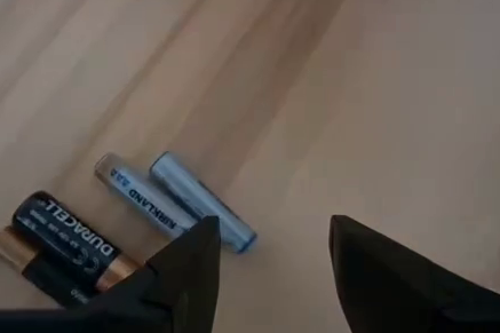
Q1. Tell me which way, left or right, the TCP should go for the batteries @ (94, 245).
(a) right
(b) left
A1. (b) left

